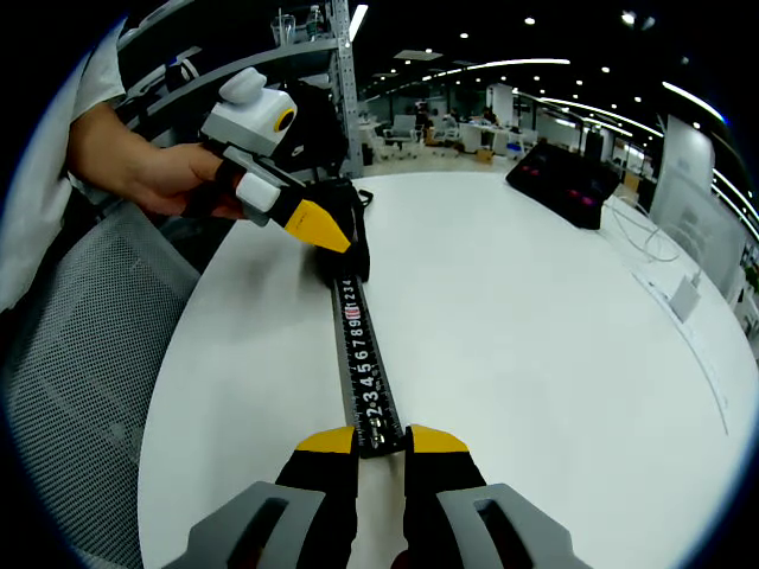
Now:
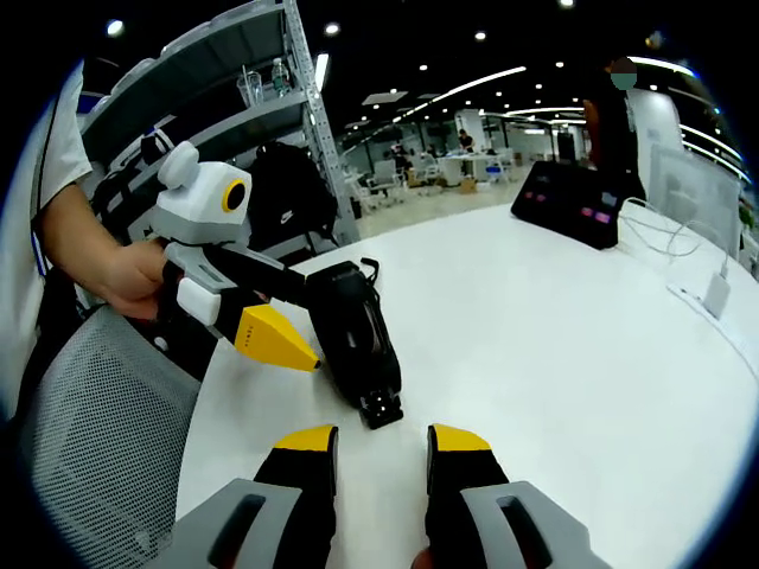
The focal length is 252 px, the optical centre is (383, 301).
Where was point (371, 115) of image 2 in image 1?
[401, 69]
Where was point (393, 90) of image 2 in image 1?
[428, 50]
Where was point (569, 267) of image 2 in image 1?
[541, 231]
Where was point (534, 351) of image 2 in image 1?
[483, 277]
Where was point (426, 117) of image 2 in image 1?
[457, 82]
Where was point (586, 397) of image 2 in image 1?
[521, 322]
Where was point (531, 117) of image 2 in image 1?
[565, 109]
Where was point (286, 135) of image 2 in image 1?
[310, 76]
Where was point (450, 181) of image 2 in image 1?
[467, 148]
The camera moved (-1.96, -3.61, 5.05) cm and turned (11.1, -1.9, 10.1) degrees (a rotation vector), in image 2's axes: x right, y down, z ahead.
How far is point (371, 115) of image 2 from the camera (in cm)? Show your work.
Match in image 1: (401, 69)
Lens distortion: too large to triangulate
Depth ≈ 436.7 cm
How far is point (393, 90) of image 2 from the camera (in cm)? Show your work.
Match in image 1: (428, 50)
Lens distortion: too large to triangulate
Depth ≈ 362.4 cm
